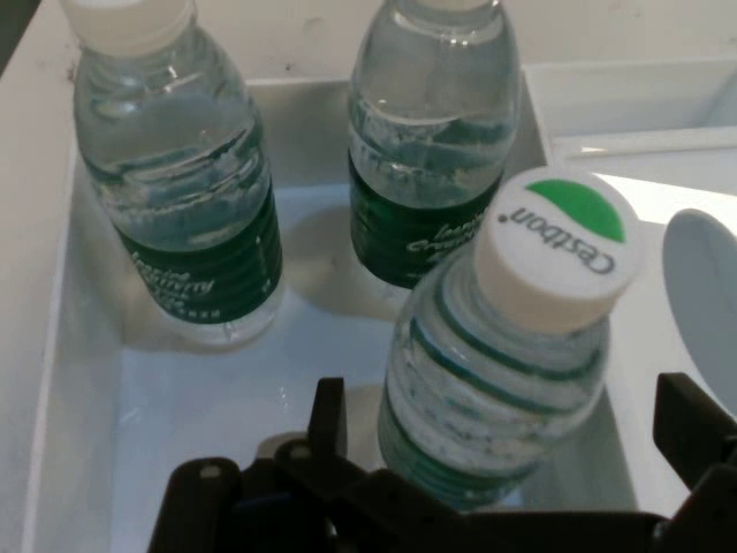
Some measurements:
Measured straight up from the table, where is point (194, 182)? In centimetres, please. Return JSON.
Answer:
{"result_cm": 12.9}
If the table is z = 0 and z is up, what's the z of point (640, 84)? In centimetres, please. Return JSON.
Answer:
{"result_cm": 6.6}
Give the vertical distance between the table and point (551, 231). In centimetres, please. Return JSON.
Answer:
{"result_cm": 18.9}
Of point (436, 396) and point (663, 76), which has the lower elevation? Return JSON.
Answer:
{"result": "point (663, 76)"}
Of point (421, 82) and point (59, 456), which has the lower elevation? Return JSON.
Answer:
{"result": "point (59, 456)"}
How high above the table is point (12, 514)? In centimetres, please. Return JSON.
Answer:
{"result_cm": 0.0}
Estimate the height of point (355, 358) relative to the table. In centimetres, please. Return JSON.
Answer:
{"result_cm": 0.0}
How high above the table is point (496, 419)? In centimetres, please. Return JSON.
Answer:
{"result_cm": 13.1}
